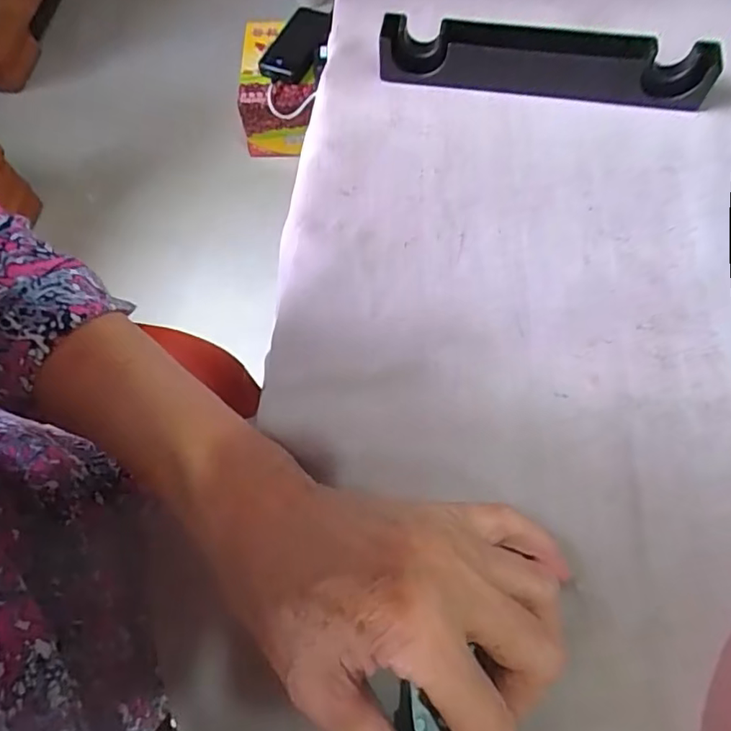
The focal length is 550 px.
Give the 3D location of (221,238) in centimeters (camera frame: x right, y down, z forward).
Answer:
(-32.0, -28.3, 123.4)

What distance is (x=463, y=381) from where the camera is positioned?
0.897 feet

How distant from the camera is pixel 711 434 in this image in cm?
25.9

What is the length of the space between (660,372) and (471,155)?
6.41 inches

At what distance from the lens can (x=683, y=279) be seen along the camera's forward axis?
293 mm

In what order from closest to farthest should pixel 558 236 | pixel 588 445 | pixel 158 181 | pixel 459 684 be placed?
1. pixel 459 684
2. pixel 588 445
3. pixel 558 236
4. pixel 158 181

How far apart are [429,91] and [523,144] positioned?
2.90 inches

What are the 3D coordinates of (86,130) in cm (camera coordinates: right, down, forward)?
(-56.2, -47.2, 111.6)

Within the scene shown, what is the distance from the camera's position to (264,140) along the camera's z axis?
3.328 feet

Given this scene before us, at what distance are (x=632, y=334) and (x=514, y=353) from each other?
0.06 metres

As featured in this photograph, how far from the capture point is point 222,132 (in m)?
1.02

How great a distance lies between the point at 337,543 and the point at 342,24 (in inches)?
13.80

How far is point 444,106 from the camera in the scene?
0.35 meters

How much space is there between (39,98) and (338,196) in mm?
1065

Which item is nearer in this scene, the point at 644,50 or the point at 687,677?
the point at 687,677

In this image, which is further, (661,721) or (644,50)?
(644,50)

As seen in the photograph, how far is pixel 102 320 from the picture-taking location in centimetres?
24.8

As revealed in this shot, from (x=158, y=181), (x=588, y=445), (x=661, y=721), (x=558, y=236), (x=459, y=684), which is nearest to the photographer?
(x=459, y=684)

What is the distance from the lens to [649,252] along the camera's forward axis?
0.989ft

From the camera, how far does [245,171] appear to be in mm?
1088

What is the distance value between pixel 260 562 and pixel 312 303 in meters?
0.15

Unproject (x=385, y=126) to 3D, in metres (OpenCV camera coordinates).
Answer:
(0.013, -0.148, 0.344)

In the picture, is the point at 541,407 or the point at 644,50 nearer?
the point at 541,407
